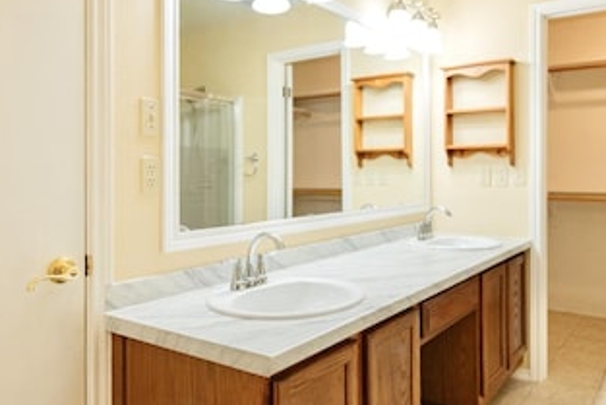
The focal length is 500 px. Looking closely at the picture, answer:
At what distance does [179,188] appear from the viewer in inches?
63.7

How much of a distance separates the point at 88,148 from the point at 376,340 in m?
0.97

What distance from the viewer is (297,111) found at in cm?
227

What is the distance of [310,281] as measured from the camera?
5.73 feet

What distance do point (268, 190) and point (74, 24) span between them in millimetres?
953

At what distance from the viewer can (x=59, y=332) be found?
53.4 inches

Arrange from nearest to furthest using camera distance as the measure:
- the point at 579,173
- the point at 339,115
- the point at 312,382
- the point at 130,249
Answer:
1. the point at 312,382
2. the point at 130,249
3. the point at 339,115
4. the point at 579,173

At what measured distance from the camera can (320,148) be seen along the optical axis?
2396 millimetres

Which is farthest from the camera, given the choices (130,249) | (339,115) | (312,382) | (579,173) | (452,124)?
(579,173)

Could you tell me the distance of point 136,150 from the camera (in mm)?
1494

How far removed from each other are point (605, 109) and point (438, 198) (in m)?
1.70

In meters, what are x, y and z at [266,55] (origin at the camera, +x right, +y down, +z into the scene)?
(-0.15, -0.61, 2.02)

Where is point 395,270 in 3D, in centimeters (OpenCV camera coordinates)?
(37, 26, 197)

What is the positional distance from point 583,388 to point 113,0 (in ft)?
9.52

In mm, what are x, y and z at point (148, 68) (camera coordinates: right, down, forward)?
(-462, -408, 1514)

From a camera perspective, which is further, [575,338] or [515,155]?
[575,338]

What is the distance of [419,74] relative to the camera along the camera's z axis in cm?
298

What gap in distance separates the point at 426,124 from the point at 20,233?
7.79 ft

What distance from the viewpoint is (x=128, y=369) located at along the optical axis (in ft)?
4.67

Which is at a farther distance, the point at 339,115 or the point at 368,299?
the point at 339,115

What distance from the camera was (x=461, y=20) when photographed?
2.96m

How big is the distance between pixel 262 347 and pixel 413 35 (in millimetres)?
2143

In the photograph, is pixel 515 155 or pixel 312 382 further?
pixel 515 155
